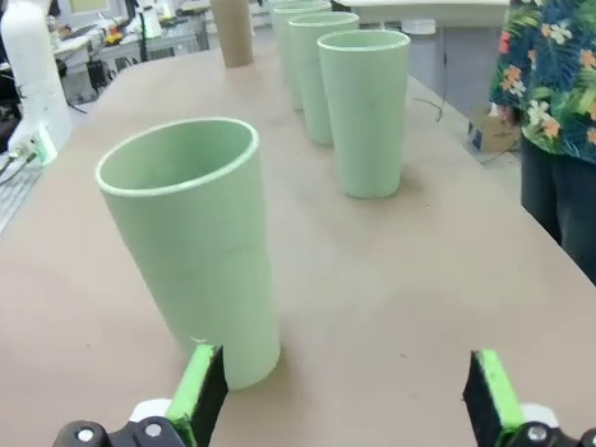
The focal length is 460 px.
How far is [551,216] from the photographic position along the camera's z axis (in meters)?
0.838

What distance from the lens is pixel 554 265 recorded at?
1.177 ft

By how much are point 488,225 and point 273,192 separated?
0.236m

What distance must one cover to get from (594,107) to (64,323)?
711 millimetres

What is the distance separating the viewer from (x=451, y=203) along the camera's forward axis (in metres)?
0.456

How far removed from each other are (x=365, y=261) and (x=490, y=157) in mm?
2251

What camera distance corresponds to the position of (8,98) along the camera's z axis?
8.383ft

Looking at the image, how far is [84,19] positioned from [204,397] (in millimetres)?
4049

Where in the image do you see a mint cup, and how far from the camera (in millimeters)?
[194, 240], 218 millimeters

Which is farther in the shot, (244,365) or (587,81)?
(587,81)

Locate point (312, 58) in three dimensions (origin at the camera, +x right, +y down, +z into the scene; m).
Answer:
(0.016, -0.200, 0.528)

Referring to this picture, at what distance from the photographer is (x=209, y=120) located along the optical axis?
269mm

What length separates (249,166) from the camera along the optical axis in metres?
0.220

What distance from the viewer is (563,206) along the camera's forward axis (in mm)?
735

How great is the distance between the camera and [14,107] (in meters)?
2.708

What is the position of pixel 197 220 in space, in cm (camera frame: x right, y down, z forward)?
(-4.8, -0.1, 21.2)

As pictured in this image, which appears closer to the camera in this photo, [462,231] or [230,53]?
[462,231]

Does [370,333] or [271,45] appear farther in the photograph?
[271,45]
